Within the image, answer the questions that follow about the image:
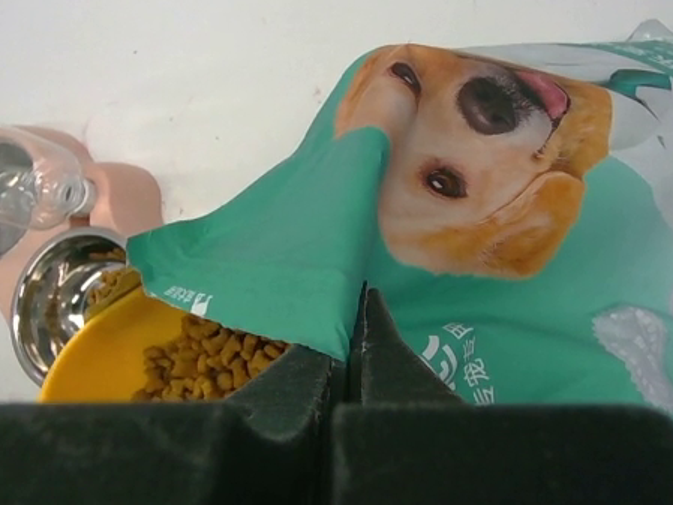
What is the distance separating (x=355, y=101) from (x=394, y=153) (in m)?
0.022

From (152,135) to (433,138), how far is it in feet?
1.380

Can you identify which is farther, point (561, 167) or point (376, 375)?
point (561, 167)

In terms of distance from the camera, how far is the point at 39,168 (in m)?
0.479

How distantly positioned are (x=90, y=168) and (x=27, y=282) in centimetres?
10.7

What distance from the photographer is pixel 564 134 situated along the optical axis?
207mm

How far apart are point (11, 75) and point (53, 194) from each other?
8.52 inches

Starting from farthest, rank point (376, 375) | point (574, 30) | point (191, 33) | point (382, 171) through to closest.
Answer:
point (191, 33), point (574, 30), point (382, 171), point (376, 375)

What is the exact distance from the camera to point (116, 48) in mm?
578

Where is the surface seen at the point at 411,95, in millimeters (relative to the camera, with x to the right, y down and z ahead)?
(23, -49, 180)

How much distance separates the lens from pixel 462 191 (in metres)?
0.187

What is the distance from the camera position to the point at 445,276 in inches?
7.20

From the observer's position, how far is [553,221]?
0.666ft

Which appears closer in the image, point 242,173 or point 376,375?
point 376,375

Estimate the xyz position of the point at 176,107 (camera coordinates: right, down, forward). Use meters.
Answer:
(-0.146, -0.133, 0.544)

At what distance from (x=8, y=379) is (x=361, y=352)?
55.4 cm

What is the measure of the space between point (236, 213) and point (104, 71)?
0.483 metres

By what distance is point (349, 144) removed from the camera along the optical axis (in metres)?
0.162

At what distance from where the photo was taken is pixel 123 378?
0.201 metres

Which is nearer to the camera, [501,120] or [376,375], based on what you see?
[376,375]

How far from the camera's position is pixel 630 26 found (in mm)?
420

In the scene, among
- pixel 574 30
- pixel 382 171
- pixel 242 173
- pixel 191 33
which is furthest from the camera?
pixel 191 33

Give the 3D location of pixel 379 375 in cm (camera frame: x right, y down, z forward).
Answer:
(0.7, 1.9, 9.2)
